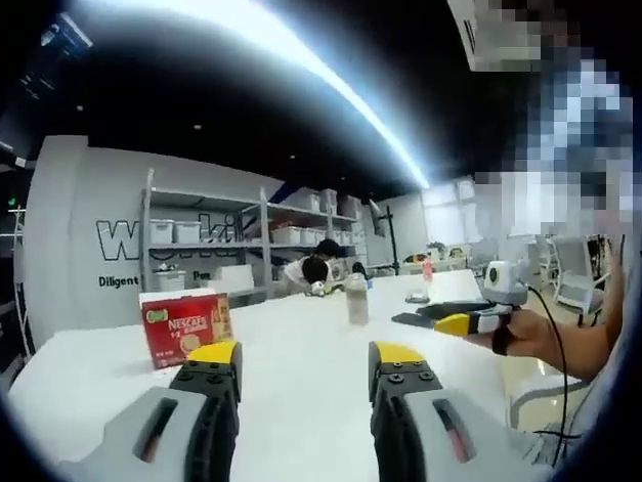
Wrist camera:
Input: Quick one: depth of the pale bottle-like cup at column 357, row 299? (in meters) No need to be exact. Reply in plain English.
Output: The distance between the lens and the pale bottle-like cup at column 357, row 299 is 0.7 m.
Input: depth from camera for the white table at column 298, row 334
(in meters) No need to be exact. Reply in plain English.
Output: The z-distance from the camera to the white table at column 298, row 334 is 0.6 m.
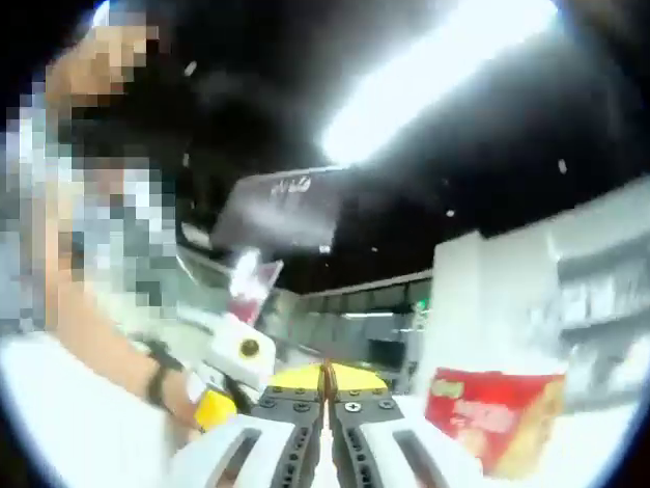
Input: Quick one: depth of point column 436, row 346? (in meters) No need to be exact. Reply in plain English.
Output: The distance between the lens and point column 436, row 346 is 2.1 m.
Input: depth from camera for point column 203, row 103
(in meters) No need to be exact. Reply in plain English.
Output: The z-distance from the camera to point column 203, row 103 is 1.7 m.
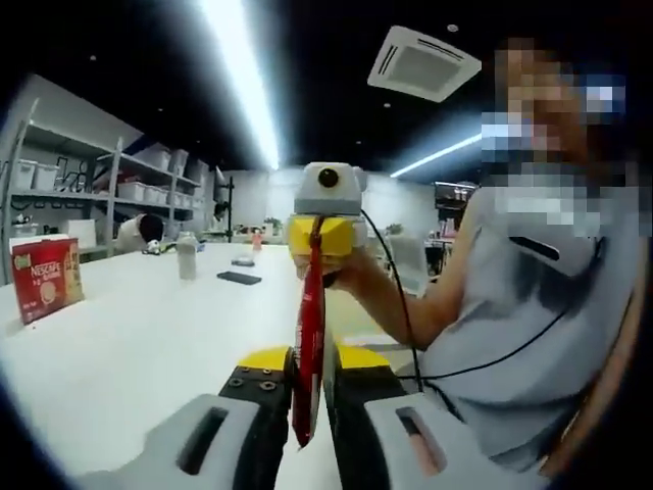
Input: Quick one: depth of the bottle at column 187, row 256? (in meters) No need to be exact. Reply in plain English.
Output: The distance between the lens and the bottle at column 187, row 256 is 0.7 m.
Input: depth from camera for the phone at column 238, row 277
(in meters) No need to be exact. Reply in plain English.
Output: The z-distance from the camera to the phone at column 238, row 277 is 0.7 m.
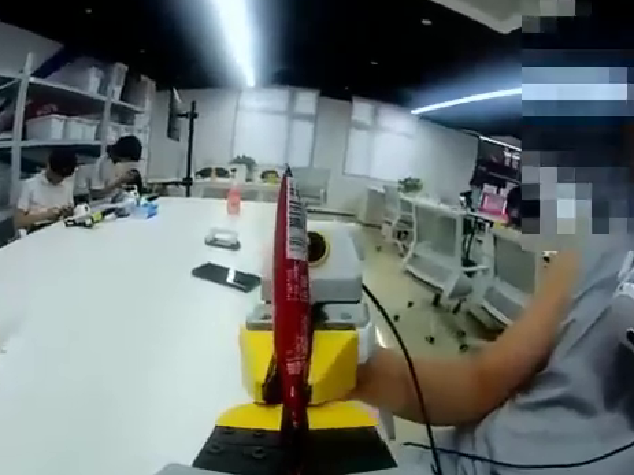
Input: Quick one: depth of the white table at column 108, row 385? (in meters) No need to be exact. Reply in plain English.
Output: The distance between the lens and the white table at column 108, row 385 is 0.3 m.
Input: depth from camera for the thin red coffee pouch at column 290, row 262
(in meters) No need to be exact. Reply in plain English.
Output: The z-distance from the camera to the thin red coffee pouch at column 290, row 262 is 0.1 m.
